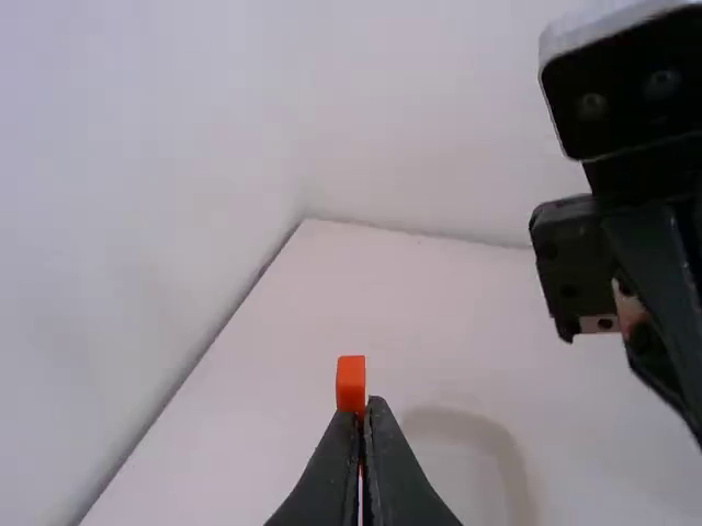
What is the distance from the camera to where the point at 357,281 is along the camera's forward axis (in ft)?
2.477

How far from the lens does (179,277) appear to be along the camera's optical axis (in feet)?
1.691

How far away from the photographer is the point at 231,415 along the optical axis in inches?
19.03

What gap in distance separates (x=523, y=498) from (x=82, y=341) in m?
0.442

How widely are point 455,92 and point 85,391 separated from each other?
2.377 feet

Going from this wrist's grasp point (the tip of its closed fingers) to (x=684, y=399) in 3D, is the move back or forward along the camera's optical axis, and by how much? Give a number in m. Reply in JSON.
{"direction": "forward", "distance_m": 0.018}

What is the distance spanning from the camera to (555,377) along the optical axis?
577 millimetres

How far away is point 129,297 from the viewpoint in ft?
1.412

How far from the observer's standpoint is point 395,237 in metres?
0.916

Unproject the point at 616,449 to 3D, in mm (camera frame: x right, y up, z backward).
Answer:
(291, -207, -480)

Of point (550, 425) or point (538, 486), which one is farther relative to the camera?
point (550, 425)

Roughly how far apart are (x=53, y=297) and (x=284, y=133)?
53.5 centimetres

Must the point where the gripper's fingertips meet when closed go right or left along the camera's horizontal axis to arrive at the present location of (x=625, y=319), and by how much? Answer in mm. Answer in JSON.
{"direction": "right", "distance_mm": 92}

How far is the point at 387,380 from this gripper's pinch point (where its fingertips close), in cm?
46.9

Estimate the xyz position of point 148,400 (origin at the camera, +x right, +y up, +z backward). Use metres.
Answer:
(-0.240, -0.151, -0.481)

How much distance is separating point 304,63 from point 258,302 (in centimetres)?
46.2

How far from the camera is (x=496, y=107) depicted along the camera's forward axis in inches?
30.76

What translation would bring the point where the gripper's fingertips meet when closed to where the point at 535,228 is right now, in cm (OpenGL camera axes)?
(6.6, 4.9, -6.8)

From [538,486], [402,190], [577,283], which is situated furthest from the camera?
[402,190]

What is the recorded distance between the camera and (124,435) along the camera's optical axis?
0.446 m

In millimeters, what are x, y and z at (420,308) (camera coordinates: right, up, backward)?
(97, -67, -696)

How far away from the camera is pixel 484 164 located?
0.839 metres

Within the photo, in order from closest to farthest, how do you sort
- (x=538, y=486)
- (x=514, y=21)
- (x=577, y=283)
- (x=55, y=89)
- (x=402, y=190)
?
(x=577, y=283) < (x=55, y=89) < (x=538, y=486) < (x=514, y=21) < (x=402, y=190)

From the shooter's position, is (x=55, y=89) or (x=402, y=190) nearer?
(x=55, y=89)

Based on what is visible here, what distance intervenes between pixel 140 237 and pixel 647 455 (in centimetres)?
60.0

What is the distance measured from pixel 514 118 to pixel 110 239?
694mm

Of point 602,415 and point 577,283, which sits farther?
point 602,415
